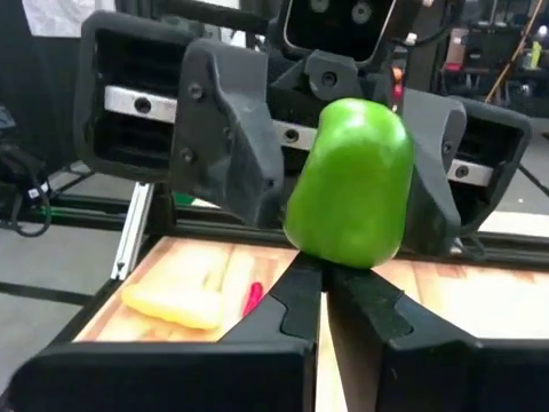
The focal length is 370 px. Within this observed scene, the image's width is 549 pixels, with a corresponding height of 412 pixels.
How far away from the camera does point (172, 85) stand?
153mm

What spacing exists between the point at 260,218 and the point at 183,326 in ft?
1.20

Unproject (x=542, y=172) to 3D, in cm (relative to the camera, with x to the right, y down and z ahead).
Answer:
(233.1, -29.3, 308.0)

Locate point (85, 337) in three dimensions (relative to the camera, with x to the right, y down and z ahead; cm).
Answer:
(-19.8, 13.8, 39.9)

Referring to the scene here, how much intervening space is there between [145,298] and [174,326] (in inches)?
1.76

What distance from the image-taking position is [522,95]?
3.77 meters

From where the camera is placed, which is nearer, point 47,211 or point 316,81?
point 316,81

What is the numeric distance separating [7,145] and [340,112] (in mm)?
618

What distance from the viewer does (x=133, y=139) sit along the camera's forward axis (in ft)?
0.53

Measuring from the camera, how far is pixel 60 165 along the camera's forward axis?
9.897ft

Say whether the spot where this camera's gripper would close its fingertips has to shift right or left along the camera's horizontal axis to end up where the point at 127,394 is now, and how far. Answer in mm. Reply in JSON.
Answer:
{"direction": "left", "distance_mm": 31}

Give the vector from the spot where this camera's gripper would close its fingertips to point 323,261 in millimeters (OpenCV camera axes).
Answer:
(-4, -4, -14)

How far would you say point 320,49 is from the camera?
0.546 feet

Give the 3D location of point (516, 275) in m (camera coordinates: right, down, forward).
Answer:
(0.332, 0.095, 0.490)

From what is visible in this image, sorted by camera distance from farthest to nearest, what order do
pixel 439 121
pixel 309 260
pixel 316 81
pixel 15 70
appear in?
pixel 15 70 > pixel 316 81 > pixel 439 121 > pixel 309 260

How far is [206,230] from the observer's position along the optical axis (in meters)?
0.57

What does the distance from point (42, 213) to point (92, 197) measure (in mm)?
77

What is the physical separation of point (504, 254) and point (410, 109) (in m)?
0.48

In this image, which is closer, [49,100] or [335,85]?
[335,85]

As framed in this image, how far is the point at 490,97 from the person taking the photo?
3520mm

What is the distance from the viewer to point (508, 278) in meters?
0.49

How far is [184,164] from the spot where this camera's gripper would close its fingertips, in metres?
0.07

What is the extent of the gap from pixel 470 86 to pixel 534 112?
85.9 centimetres

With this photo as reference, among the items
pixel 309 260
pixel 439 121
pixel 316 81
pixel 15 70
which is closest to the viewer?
pixel 309 260

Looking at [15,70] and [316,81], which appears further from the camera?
[15,70]

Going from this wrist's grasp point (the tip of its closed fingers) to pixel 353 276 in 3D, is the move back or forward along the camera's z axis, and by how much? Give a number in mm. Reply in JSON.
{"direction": "back", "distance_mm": 23}

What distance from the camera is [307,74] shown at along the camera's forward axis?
15.8cm
